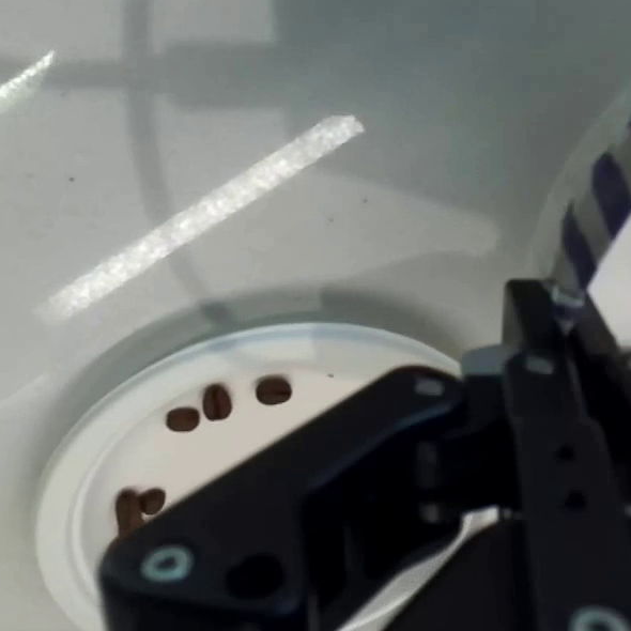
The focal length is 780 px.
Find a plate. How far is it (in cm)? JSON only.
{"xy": [167, 432], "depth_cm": 23.1}
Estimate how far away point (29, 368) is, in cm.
21.0
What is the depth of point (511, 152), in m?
0.21
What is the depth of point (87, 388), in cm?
21.7
